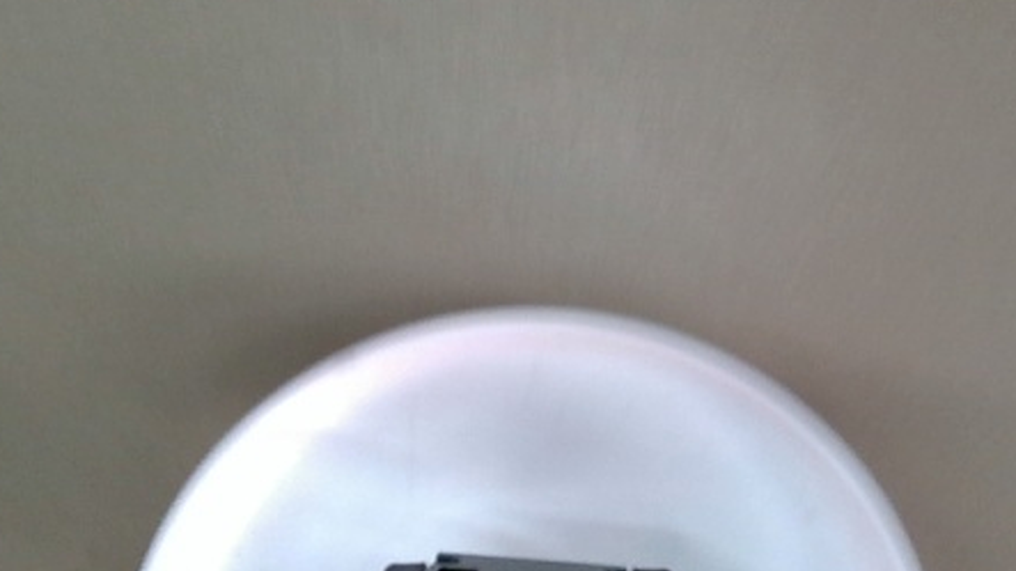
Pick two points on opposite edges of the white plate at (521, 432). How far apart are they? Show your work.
Actual size ≈ 16.3 cm
Edges: (171, 512), (893, 515)
Apparent size = √((893 - 171)² + (515 - 512)²) = 722 px
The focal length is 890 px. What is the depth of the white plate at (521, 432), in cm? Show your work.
Distance = focal length · actual size / apparent size = 890 · 16.3 / 722 = 20.1 cm
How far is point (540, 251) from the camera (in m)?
0.213
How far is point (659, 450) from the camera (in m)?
0.210
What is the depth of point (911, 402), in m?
0.217
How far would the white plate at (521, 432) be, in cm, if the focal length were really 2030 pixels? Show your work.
Distance = focal length · actual size / apparent size = 2030 · 16.3 / 722 = 45.8 cm
